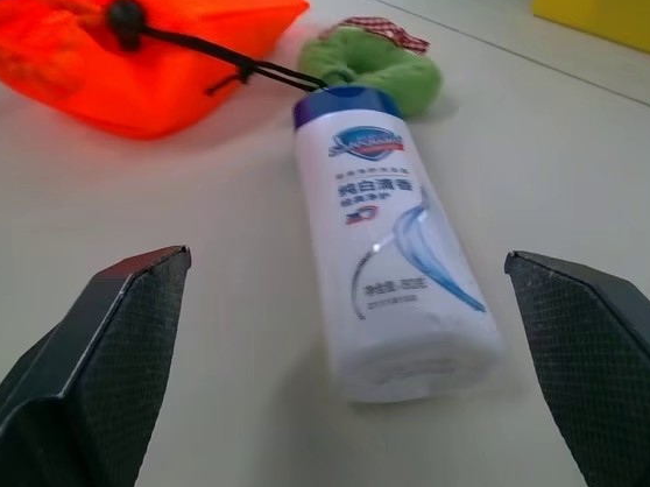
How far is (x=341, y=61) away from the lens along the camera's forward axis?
0.23 metres

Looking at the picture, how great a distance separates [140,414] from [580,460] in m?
0.07

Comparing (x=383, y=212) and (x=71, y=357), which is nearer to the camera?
(x=71, y=357)

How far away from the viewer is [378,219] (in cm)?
13.5

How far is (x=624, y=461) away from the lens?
0.217 feet

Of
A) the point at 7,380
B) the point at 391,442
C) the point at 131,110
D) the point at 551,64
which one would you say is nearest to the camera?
the point at 7,380

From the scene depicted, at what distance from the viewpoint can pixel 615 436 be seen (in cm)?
6.8

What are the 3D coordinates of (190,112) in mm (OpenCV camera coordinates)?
(-61, -59, 205)

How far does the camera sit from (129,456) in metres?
0.07

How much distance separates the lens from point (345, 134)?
166 millimetres

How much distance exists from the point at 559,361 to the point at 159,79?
178 millimetres

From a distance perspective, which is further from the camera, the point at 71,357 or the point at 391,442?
the point at 391,442

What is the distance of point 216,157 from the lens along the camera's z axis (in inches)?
7.71

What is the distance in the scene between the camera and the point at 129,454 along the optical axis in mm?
68

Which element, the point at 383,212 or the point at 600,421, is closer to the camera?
the point at 600,421

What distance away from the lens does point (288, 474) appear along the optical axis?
106 mm

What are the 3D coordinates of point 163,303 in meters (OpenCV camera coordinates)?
(-0.030, 0.011, 0.084)

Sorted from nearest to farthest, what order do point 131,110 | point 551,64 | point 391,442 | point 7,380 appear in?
1. point 7,380
2. point 391,442
3. point 131,110
4. point 551,64

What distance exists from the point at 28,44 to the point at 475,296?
188mm

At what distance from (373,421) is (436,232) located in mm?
55

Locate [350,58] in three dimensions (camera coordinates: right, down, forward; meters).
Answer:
(0.012, -0.092, 0.229)

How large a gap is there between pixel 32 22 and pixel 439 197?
0.18 metres

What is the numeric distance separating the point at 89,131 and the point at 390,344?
17.6 cm
